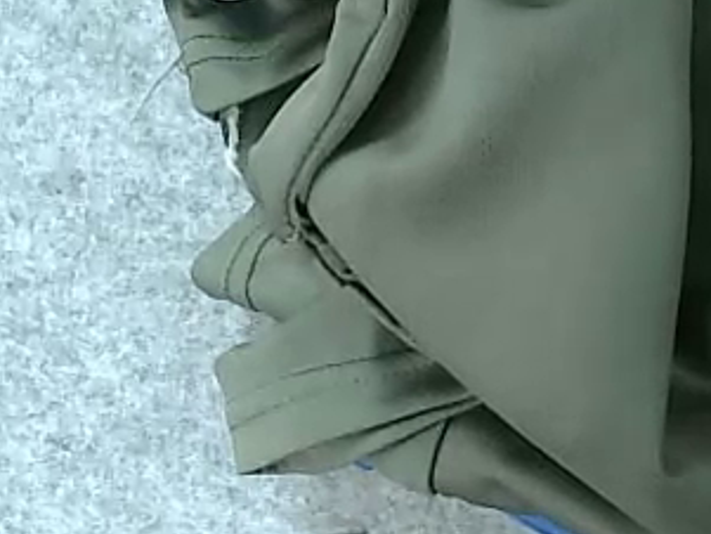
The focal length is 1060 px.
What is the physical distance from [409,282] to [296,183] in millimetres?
28

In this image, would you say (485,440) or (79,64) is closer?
(485,440)

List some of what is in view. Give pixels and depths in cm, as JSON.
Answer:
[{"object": "olive shirt", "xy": [624, 218], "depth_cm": 18.1}]

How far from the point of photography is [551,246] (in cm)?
18.5

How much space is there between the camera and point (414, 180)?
19.3 cm

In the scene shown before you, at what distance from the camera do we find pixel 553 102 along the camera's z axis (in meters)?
0.18

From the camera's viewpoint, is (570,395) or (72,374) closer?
(570,395)

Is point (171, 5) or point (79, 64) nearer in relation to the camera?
point (171, 5)

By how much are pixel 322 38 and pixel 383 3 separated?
0.169 ft

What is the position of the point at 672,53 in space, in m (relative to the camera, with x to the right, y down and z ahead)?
(0.055, -0.037, 0.185)

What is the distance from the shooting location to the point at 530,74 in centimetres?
18.6

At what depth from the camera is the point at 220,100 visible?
0.26 m

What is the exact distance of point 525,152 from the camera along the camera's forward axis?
0.612ft

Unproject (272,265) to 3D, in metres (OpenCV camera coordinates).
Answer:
(-0.020, 0.000, 0.269)

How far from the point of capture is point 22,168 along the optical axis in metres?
0.33

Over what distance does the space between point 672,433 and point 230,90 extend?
0.14 m

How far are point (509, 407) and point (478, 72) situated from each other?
0.06 m

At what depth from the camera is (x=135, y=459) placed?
31.3 cm
